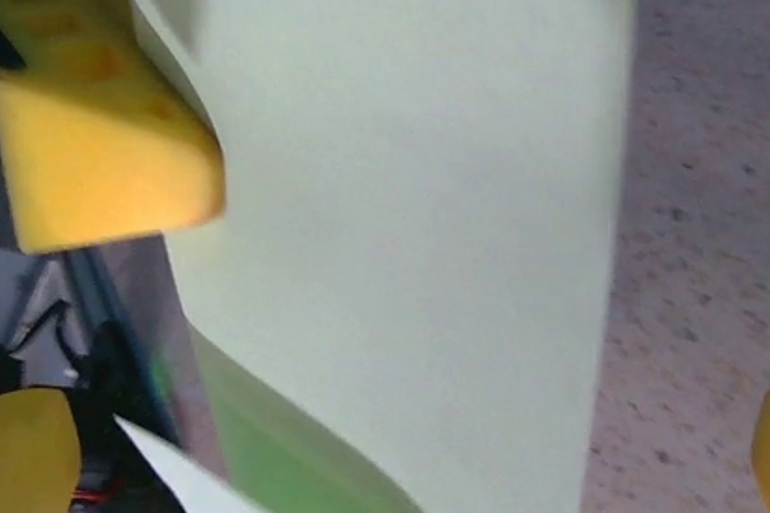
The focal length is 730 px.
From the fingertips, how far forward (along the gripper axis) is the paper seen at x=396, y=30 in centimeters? ~1.0 cm
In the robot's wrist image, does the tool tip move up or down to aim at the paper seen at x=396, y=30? Up
